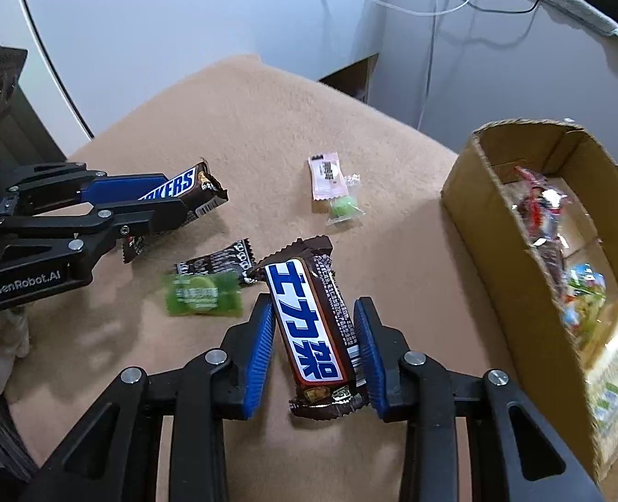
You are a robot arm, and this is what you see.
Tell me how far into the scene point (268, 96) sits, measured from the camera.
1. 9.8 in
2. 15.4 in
1. 9.8 in
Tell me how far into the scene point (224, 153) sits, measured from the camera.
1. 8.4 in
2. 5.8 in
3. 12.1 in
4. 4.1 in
1. 8.4 in
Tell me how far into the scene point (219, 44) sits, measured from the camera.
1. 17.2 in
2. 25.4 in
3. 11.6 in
3. 11.6 in
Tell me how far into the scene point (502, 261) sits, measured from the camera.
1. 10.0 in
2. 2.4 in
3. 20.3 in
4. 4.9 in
4. 4.9 in
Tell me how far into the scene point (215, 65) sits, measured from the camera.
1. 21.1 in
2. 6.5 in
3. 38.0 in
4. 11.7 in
4. 11.7 in
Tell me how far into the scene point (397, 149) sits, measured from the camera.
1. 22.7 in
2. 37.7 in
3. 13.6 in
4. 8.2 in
4. 8.2 in
